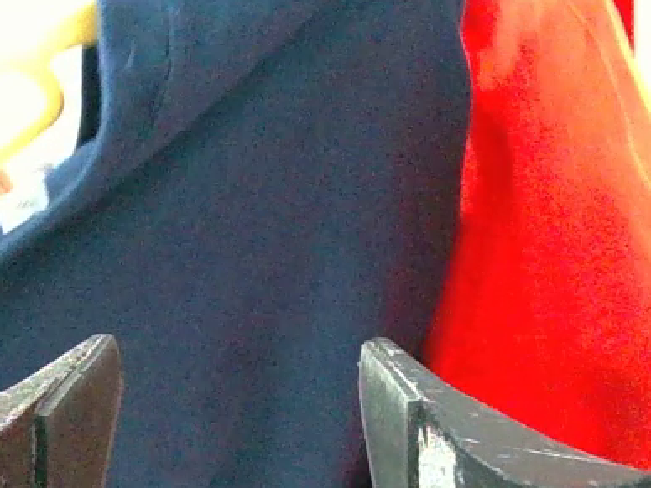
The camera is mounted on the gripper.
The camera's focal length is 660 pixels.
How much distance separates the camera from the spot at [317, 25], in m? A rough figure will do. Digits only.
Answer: 0.20
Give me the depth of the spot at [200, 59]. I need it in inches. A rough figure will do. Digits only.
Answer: 7
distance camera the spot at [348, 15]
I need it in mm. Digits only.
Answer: 211
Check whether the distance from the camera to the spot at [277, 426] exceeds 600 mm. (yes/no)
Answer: No
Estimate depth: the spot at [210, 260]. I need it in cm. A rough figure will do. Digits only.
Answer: 22
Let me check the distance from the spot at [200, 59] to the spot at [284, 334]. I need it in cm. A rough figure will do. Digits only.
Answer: 12
